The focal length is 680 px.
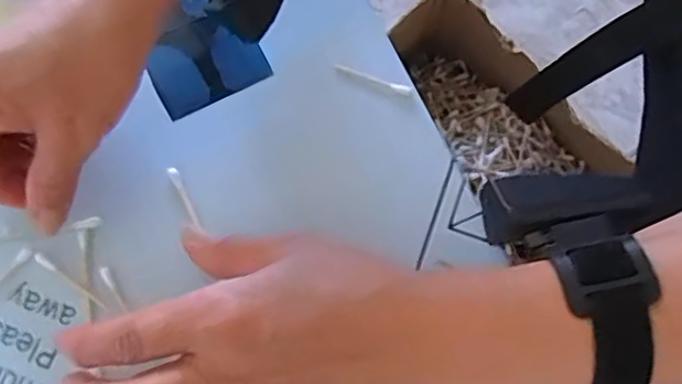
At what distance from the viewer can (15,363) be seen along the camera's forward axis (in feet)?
1.051

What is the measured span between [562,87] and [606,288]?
20.7 cm

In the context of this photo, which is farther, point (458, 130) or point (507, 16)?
point (507, 16)

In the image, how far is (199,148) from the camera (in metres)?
0.348

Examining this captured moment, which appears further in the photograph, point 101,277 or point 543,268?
point 101,277

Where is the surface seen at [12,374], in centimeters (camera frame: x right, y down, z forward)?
(-15.6, 8.6, 31.9)

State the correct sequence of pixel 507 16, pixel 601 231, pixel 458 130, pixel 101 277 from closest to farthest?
pixel 601 231
pixel 101 277
pixel 458 130
pixel 507 16

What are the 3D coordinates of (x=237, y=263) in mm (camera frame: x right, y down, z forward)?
(-47, 32, 303)

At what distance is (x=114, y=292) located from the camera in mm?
322

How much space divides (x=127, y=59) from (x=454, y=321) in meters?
0.173

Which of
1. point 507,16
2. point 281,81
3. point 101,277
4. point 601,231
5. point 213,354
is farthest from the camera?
point 507,16

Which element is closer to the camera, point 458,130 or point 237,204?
point 237,204

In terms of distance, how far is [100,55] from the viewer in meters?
0.276

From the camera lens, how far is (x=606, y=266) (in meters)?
0.271

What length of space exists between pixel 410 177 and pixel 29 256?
193 millimetres

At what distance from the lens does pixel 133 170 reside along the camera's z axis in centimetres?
34.3

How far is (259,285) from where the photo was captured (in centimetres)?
27.5

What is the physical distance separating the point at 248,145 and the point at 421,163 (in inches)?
3.54

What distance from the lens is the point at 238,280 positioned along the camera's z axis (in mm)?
278

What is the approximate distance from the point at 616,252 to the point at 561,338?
42 mm

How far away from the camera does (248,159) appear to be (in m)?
0.347

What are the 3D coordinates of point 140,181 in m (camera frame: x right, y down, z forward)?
(-0.102, -0.005, 0.342)

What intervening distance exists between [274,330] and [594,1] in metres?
0.770
